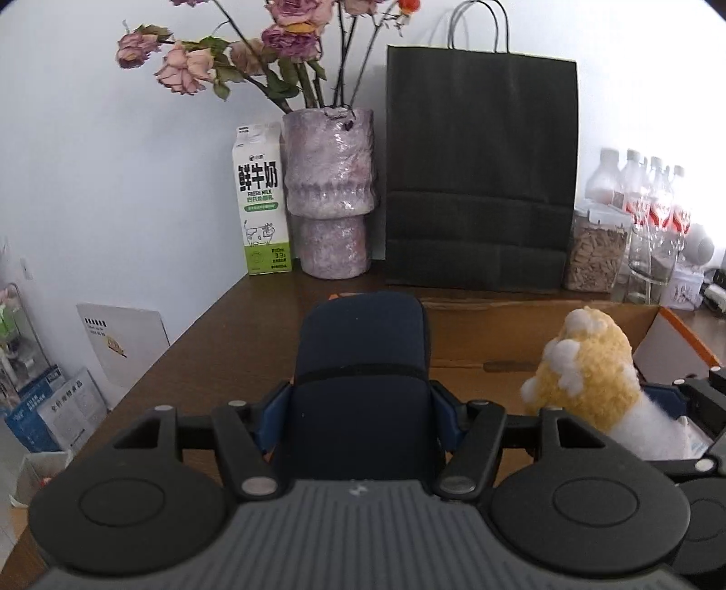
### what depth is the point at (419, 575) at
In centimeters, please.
3.7 centimeters

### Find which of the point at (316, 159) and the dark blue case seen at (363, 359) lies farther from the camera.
the point at (316, 159)

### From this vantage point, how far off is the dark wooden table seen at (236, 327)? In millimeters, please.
387 millimeters

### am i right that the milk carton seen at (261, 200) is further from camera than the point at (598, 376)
yes

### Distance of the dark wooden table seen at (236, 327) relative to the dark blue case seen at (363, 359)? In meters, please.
0.283 meters

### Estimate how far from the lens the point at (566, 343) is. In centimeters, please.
14.3 centimeters

